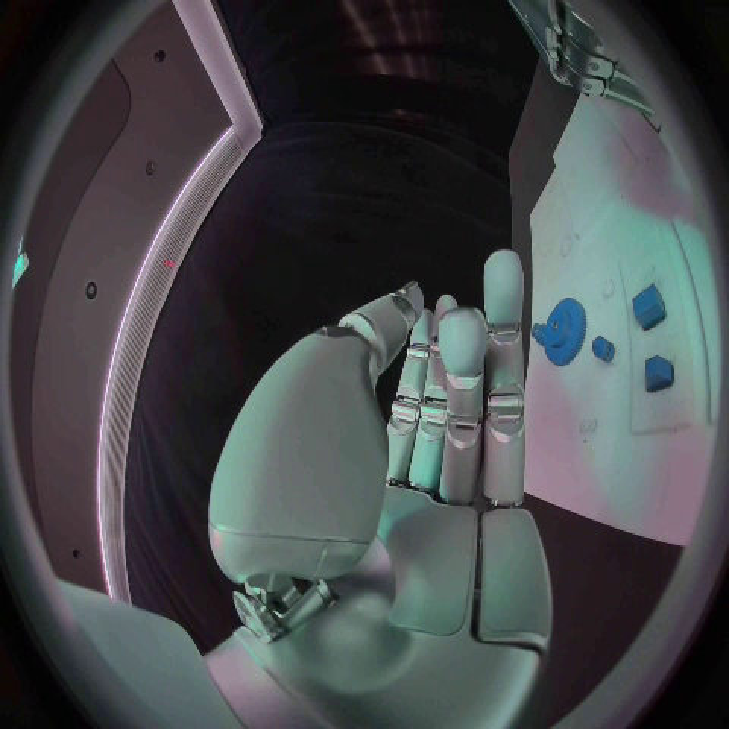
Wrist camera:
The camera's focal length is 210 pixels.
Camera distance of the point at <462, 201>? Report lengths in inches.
Looks like 27.9 inches.

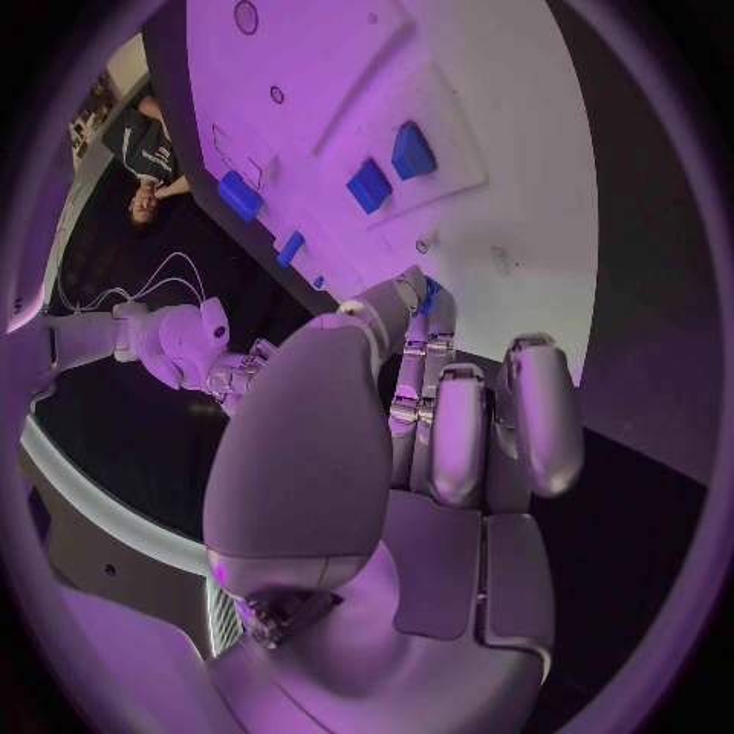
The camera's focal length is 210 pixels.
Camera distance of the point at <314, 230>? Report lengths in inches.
Looks like 8.3 inches.

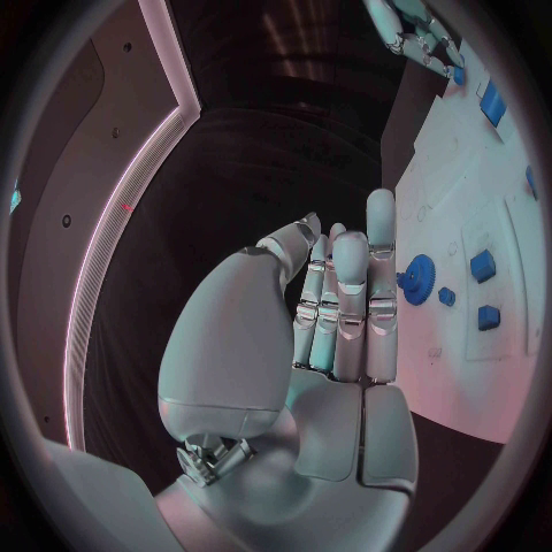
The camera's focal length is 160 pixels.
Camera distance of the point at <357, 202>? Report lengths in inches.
Looks like 28.5 inches.

